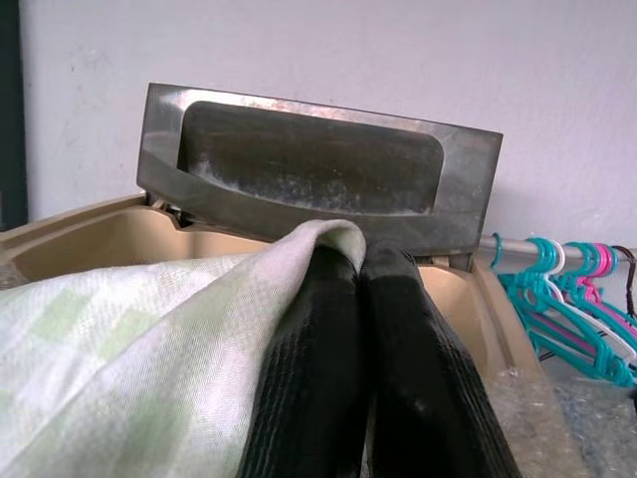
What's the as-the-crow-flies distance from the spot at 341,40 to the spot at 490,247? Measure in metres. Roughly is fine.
Close to 0.37 metres.

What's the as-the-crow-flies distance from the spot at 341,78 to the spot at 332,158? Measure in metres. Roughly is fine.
Close to 0.20 metres.

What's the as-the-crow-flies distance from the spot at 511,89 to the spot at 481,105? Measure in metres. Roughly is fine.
Close to 0.04 metres.

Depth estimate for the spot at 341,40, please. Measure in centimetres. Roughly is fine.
I'd say 62 centimetres.

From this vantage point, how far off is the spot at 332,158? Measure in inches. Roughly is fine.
Close to 19 inches.

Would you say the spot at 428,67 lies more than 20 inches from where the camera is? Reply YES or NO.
YES

